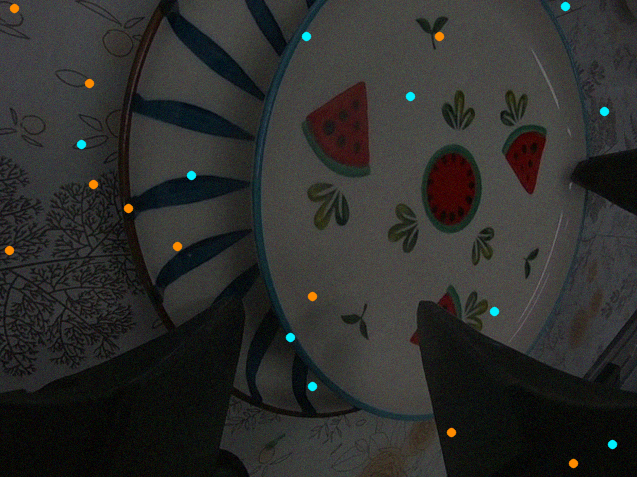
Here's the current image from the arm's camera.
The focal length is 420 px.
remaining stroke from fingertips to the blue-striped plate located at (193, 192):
1.8 centimeters.
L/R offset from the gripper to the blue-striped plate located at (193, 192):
Left 4.2 centimeters.
